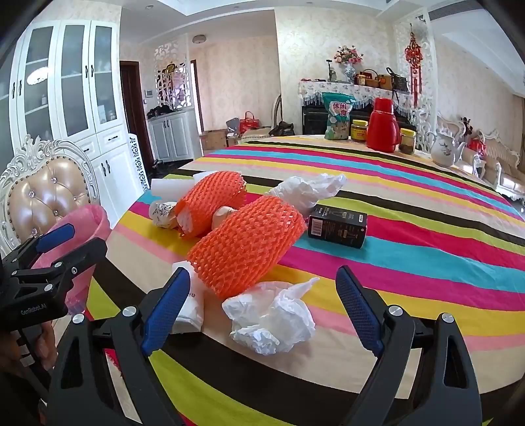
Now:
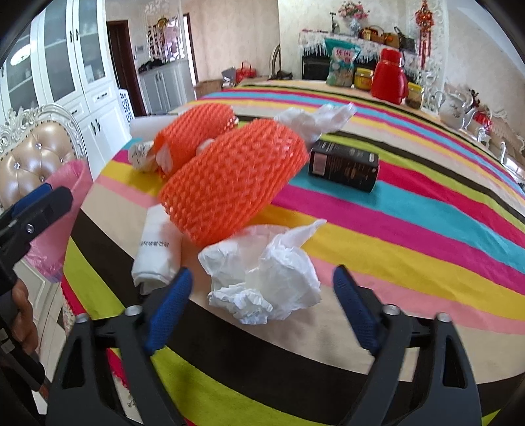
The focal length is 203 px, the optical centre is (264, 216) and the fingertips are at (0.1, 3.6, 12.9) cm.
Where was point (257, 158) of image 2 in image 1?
[266, 232]
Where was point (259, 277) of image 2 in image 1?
[269, 320]
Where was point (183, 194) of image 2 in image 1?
[209, 257]
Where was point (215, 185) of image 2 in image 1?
[235, 253]
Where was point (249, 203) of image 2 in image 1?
[260, 266]
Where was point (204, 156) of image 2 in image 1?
[225, 228]
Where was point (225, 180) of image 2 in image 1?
[242, 249]
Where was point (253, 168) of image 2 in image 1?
[263, 240]
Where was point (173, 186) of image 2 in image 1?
[200, 251]
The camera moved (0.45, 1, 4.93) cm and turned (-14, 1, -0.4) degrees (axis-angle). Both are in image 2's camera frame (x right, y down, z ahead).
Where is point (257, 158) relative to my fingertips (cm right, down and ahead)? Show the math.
In image 1: (266, 232)
Lens distortion: small
Without the rotation = (266, 232) rotated by (14, -1, 0.4) degrees = (263, 182)
Shift in y = 182 - 158 = 24 px
Pixels from centre = 182 - 216 = -34 px
Depth = (focal length × move down - pixels from centre × move ahead) / shift = (203 × 1 - (-34) × 4.93) / 24 = (203 - (-167.62)) / 24 = 370.62 / 24 = 15.4 cm
Right of the camera ≈ -0.6 cm
Down from the camera ≈ -4.6 cm
From the fingertips = (right, down, depth) - fingertips = (-0.6, -4.6, 15.4) - (0.1, 3.6, 12.9) = (-0.7, -8.2, 2.5) cm
Would closing now pinch that exact spot? no
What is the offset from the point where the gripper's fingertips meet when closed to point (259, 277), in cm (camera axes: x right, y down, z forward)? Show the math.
In image 1: (269, 320)
Lens distortion: too large to triangulate
Estimated depth ≈ 11.3 cm
Right of the camera = (x - centre x) × depth / focal length = (259 - 264) × 11.3 / 203 = -0.3 cm
Down from the camera = (y - centre y) × depth / focal length = (277 - 216) × 11.3 / 203 = 3.4 cm
From the fingertips = (right, down, depth) - fingertips = (-0.3, 3.4, 11.3) - (0.1, 3.6, 12.9) = (-0.4, -0.2, -1.6) cm
Would closing now pinch that exact spot? yes
